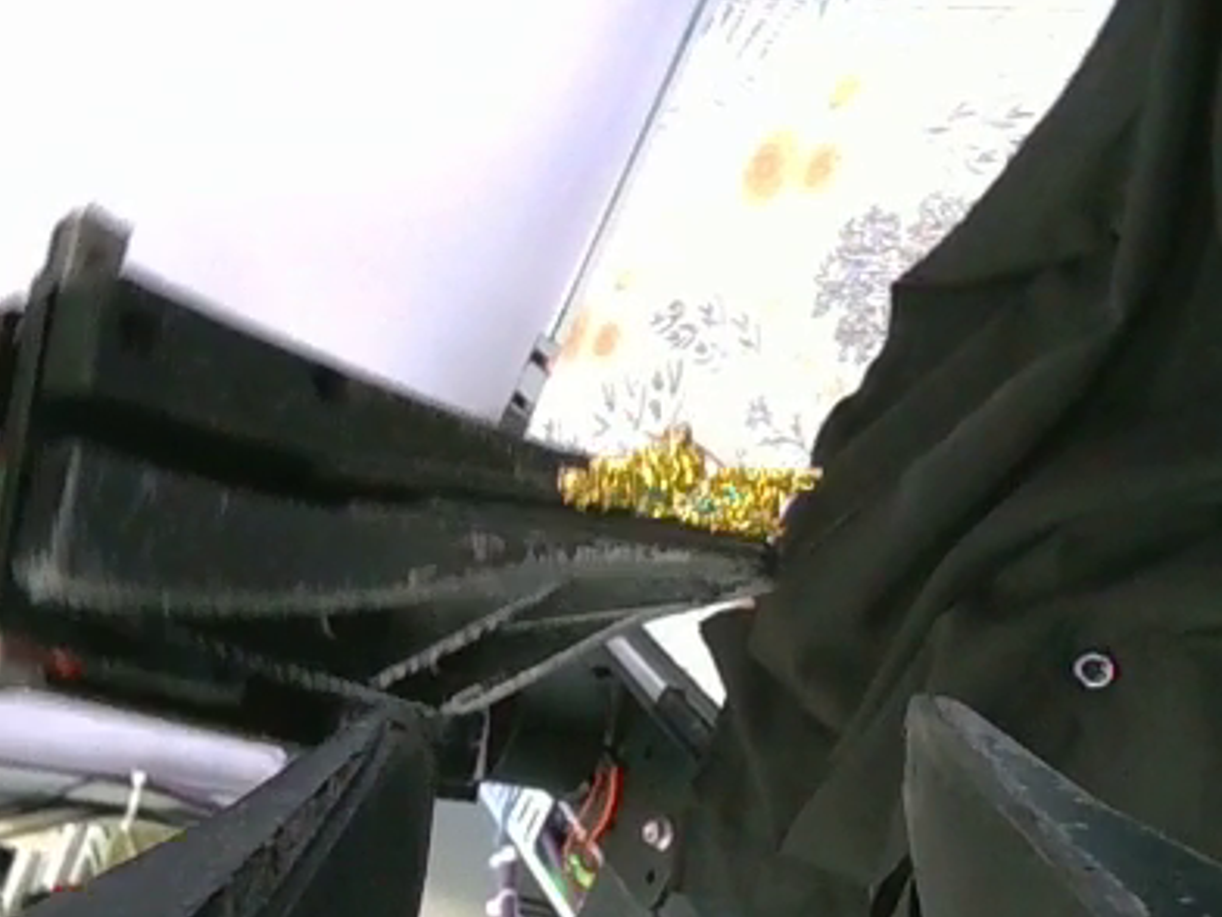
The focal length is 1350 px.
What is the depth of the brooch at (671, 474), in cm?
23.9
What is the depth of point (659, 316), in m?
0.72
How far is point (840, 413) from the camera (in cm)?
55.3
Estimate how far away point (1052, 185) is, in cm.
46.7
